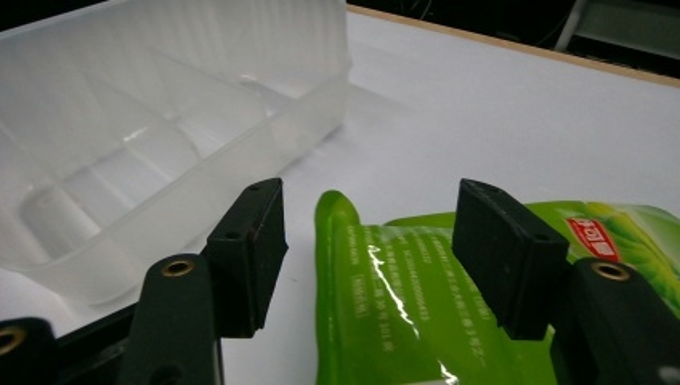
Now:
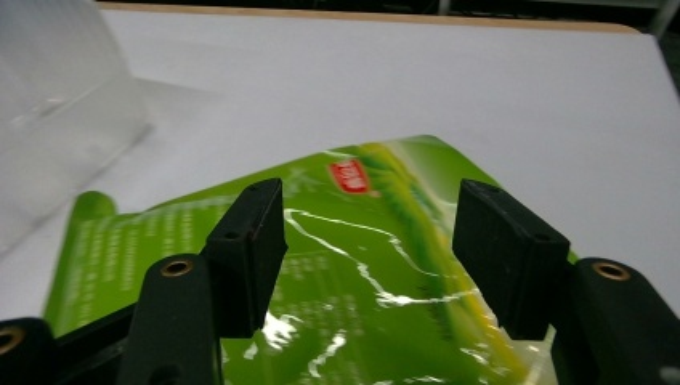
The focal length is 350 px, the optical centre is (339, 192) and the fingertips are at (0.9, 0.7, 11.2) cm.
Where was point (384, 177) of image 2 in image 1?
[636, 250]
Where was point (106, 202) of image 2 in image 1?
[346, 206]
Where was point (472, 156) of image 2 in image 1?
out of view
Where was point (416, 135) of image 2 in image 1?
[644, 205]
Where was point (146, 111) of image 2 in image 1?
[344, 112]
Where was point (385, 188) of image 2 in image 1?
[641, 263]
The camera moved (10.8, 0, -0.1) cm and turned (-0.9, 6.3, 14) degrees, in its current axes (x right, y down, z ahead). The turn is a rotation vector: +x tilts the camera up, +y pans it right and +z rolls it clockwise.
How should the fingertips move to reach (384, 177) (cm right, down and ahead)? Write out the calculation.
Match in image 1: (636, 250)
Lens distortion: small
Corrected for the turn = (636, 250) rotated by (0.9, -6.3, -14) degrees = (579, 177)
Disparity in x = 579 − 384 = 195 px
Pixels from centre = 579 − 339 = 240 px
Depth = (focal length × move right − pixels from centre × move ahead) / disparity = (350 × 10.8 − 240 × (-0.1)) / 195 = (3780 − (-24)) / 195 = 3804 / 195 = 19.5 cm
Right of the camera = (x − centre x) × depth / focal length = (384 − 339) × 19.5 / 350 = 2.5 cm
Down from the camera = (y − centre y) × depth / focal length = (177 − 192) × 19.5 / 350 = -0.8 cm
From the fingertips = (right, down, depth) − fingertips = (2.5, -0.8, 19.5) − (0.9, 0.7, 11.2) = (1.6, -1.5, 8.3) cm
Would the fingertips close on that exact spot? no
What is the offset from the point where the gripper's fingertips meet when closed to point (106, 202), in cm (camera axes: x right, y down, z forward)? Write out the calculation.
Match in image 1: (346, 206)
Lens distortion: small
Corrected for the turn = (346, 206) rotated by (0.9, -6.3, -14) degrees = (310, 203)
Disparity in x = 310 − 106 = 204 px
Pixels from centre = 310 − 339 = -29 px
Depth = (focal length × move right − pixels from centre × move ahead) / disparity = (350 × 10.8 − (-29) × (-0.1)) / 204 = (3780 − 2.9) / 204 = 3777.1 / 204 = 18.5 cm
Right of the camera = (x − centre x) × depth / focal length = (106 − 339) × 18.5 / 350 = -12.3 cm
Down from the camera = (y − centre y) × depth / focal length = (202 − 192) × 18.5 / 350 = 0.5 cm
From the fingertips = (right, down, depth) − fingertips = (-12.3, 0.5, 18.5) − (0.9, 0.7, 11.2) = (-13.2, -0.2, 7.3) cm
Would the fingertips close on that exact spot? no
